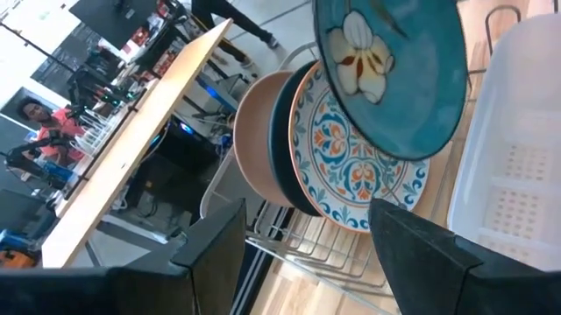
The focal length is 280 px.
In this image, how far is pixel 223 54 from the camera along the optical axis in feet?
11.038

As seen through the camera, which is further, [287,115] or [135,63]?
[135,63]

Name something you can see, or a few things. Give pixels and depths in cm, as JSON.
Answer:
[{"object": "white ornamented plate", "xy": [359, 166], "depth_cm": 32.0}, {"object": "dark teal plate", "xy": [282, 132], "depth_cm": 29.5}, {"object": "salmon-pink plate", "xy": [256, 140], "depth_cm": 36.9}]

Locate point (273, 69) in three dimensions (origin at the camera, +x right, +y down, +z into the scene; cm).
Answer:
(-10.3, -93.0, 290.5)

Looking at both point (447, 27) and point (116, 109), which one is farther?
point (116, 109)

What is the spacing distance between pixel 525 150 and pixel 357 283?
23.6 cm

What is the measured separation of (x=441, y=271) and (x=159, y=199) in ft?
7.347

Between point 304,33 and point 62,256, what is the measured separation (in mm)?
2656

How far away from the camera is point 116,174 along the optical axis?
1.577m

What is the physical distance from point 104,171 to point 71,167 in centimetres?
79.6

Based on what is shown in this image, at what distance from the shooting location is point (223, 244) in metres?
0.076

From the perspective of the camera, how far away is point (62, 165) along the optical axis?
2.329m

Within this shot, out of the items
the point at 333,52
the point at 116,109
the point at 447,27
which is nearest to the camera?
the point at 333,52

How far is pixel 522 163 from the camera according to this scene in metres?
0.294

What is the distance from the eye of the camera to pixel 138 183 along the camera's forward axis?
200.2cm

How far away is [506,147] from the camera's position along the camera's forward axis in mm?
303

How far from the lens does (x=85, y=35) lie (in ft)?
9.332

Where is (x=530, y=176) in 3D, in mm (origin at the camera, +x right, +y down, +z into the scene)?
(253, 16, 286)
